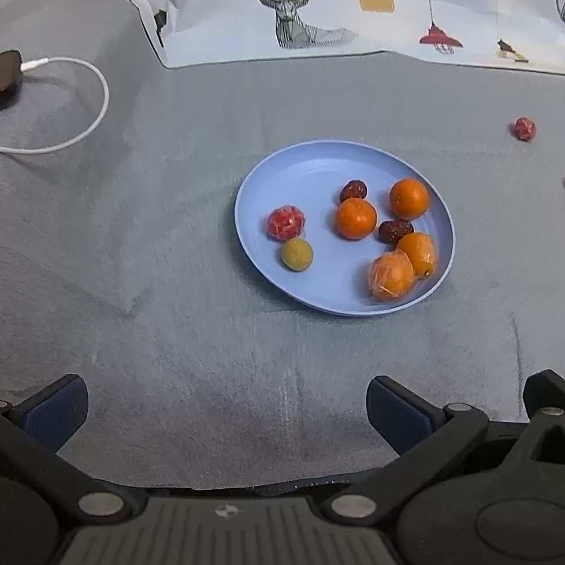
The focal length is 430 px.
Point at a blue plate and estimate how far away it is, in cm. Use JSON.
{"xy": [308, 175], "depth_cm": 40.7}
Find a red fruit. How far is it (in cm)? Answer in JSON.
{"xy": [286, 222], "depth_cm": 35.5}
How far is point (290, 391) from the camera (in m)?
0.308
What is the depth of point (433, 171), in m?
0.418
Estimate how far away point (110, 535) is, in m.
0.052
